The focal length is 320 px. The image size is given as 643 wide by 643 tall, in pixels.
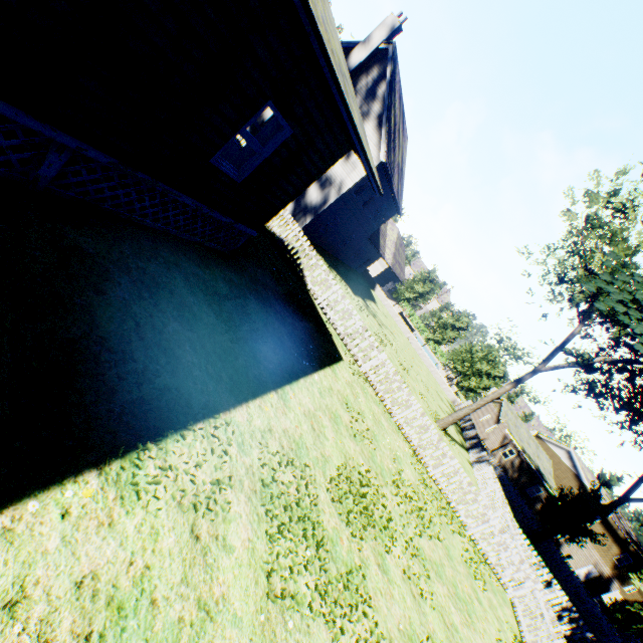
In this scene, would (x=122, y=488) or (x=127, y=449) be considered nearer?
(x=122, y=488)

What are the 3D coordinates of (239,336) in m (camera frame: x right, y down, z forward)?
(-1.86, 0.33, 7.30)

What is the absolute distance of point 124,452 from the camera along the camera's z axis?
366cm

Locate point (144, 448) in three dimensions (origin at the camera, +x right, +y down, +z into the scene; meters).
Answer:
(-2.11, 1.52, 3.83)

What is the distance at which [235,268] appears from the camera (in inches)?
369

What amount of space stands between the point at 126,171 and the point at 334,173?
1766 cm

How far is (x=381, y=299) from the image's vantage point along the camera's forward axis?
4178cm

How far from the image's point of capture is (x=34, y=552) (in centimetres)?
262

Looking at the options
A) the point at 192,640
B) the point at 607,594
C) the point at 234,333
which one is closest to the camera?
the point at 192,640

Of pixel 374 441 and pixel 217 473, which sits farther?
pixel 374 441

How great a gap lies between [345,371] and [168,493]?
28.6ft

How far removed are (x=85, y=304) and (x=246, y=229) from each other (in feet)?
16.5

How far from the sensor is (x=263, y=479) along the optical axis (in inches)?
202

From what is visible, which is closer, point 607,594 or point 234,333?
point 234,333

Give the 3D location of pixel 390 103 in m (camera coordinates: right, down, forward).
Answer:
(4.19, -13.24, 19.56)

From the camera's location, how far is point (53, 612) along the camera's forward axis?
98.7 inches

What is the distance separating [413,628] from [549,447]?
187ft

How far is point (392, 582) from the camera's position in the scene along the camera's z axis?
21.3 feet

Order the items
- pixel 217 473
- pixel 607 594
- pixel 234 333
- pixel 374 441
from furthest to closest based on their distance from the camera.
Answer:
pixel 607 594 → pixel 374 441 → pixel 234 333 → pixel 217 473

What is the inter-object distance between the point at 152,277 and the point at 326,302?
9.03m

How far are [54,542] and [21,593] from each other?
0.36m

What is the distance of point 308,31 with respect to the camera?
3.84 m

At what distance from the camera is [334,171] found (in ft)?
68.7
